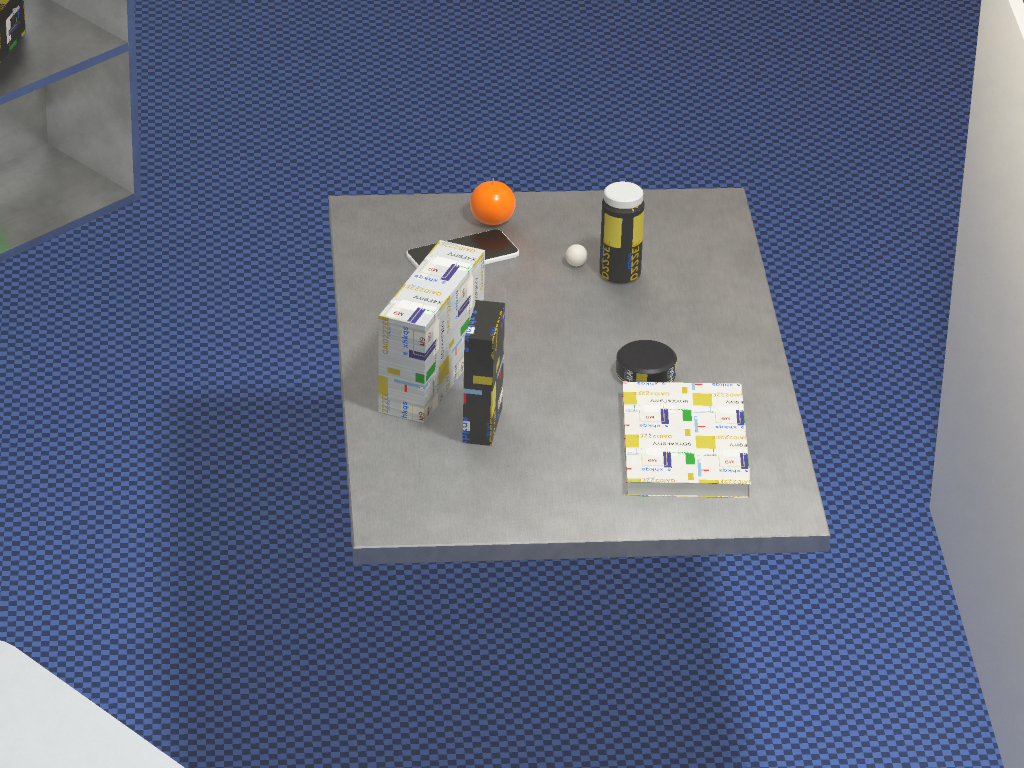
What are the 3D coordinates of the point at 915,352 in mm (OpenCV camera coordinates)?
(697, -54, 6570)

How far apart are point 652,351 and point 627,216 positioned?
0.245m

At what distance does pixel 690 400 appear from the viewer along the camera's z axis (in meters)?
5.274

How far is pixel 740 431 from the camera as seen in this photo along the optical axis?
5.213 meters

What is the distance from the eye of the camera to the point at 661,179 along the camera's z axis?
7039 millimetres

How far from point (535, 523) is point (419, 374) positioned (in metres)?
0.294

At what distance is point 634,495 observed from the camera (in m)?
5.121

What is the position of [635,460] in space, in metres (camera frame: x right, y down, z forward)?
(0.167, 0.104, 5.150)

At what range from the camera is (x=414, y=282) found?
206.96 inches

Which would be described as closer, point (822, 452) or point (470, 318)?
point (470, 318)

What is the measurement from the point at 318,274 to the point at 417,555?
177.6 cm

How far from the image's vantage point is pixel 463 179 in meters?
7.023

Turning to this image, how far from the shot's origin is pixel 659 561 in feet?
19.836

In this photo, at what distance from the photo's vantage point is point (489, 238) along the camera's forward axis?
564.9 cm

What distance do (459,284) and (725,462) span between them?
1.476 ft

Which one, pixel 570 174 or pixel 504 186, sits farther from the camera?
pixel 570 174

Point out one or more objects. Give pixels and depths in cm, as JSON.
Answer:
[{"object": "can", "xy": [646, 362], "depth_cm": 533.1}, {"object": "book", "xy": [685, 440], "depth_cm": 519.2}]

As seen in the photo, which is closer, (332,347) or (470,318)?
(470,318)
